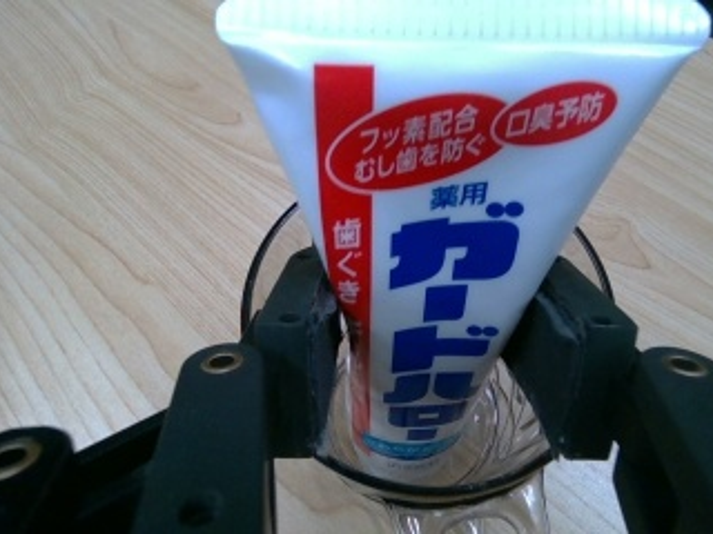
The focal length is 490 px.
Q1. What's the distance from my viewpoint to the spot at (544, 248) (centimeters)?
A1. 6.9

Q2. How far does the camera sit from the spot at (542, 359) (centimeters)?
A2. 8.3

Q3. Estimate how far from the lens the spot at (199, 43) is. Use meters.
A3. 0.311

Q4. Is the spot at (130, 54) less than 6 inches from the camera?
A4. Nope.

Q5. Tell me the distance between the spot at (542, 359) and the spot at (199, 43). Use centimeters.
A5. 30.7

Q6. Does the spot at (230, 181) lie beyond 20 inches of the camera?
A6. Nope.

